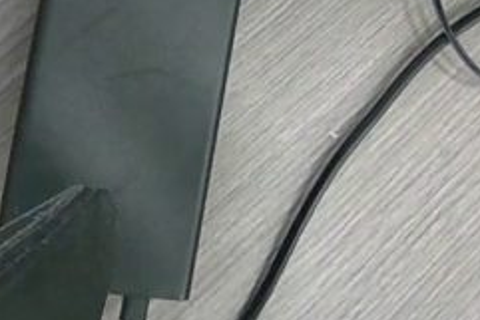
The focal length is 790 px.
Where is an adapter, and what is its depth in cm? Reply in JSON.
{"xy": [138, 18], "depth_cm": 23.0}
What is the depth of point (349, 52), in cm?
29.4
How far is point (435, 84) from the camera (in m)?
0.31
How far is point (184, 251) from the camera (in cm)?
23.9
